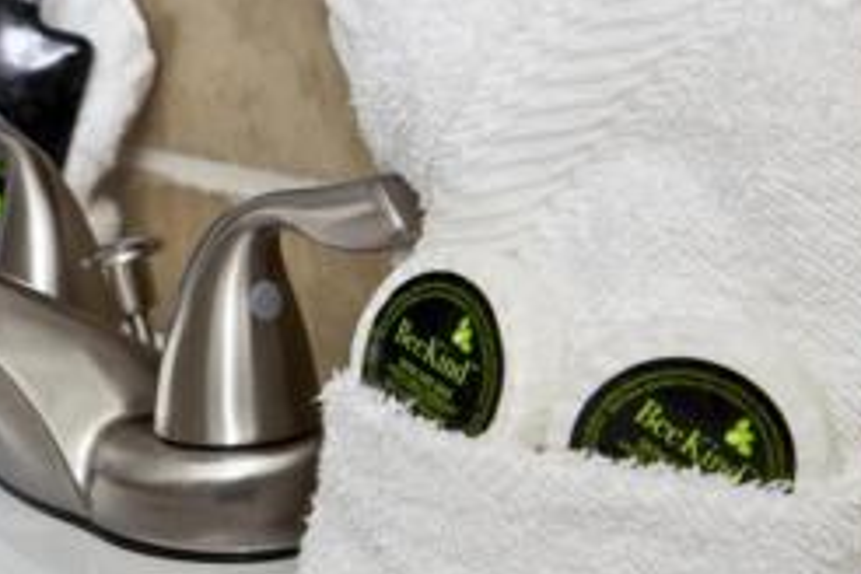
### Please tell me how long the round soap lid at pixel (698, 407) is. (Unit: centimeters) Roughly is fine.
6 cm

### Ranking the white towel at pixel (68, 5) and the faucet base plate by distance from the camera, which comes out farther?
the white towel

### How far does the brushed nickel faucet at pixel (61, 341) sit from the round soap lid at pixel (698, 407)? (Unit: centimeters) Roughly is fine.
20 cm

